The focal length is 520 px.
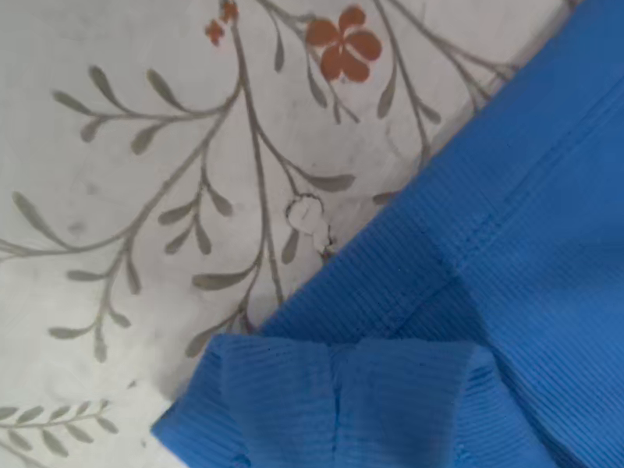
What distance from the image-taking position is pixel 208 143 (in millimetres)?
123

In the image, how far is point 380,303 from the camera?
0.428 ft

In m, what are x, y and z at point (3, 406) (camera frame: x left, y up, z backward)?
(0.069, -0.038, -0.130)

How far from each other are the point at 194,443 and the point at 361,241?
0.06m

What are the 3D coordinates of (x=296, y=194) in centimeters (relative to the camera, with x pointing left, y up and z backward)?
(0.3, 0.8, -12.6)

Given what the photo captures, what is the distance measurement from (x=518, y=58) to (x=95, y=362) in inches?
4.75

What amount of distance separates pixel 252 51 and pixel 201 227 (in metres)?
0.04

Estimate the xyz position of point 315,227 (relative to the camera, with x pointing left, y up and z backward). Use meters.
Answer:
(-0.001, 0.001, -0.128)

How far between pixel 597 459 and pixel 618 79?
9.8cm

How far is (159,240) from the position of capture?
126mm

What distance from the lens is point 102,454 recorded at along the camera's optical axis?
13.3 cm

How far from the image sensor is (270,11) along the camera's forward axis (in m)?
0.12

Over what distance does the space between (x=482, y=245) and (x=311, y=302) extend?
45 millimetres

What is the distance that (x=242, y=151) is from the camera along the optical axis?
124 mm

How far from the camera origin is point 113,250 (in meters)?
0.13

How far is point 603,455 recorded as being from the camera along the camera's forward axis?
0.14 meters

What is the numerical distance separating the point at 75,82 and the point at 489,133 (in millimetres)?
91

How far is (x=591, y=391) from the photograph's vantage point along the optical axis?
13.2cm
